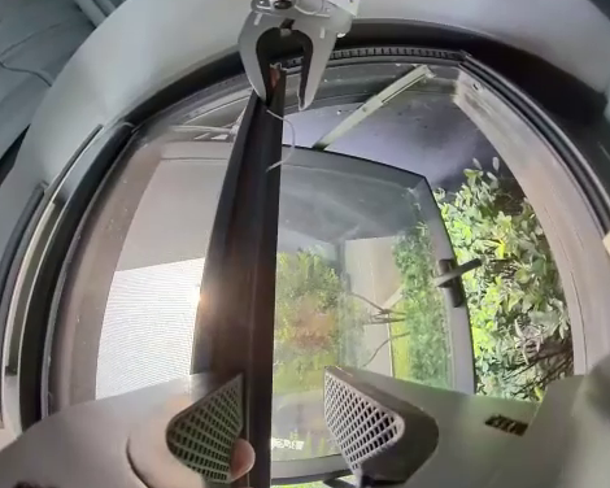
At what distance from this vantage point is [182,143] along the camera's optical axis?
41.9cm

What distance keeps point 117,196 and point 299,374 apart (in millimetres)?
490

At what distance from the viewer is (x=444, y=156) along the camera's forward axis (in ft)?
1.960

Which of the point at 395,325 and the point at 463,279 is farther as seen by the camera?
the point at 463,279

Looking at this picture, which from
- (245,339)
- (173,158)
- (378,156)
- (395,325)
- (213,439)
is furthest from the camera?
(378,156)

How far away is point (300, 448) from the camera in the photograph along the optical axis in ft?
0.702

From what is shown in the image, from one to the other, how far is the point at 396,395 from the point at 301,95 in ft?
0.940

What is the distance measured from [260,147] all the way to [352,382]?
0.183 meters

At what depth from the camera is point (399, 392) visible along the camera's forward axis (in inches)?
2.54

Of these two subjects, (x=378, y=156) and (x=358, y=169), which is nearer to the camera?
(x=358, y=169)

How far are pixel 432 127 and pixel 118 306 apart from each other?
899mm

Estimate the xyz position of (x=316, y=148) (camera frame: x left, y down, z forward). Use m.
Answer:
(-0.030, -0.246, 0.492)

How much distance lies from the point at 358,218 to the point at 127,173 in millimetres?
540

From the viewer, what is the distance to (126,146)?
0.331m

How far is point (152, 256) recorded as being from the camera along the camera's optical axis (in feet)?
1.042

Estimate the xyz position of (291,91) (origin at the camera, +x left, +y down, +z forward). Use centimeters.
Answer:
(2.4, -33.4, 38.2)

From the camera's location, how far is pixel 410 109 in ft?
1.565

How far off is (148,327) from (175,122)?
1.471 feet

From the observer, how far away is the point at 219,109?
38.4 centimetres

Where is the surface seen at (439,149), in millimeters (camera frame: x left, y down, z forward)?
(-447, -324, 578)

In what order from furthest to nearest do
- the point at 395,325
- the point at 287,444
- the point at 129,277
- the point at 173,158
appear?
the point at 173,158, the point at 395,325, the point at 129,277, the point at 287,444

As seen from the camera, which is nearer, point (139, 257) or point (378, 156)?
point (139, 257)

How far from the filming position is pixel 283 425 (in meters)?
0.230
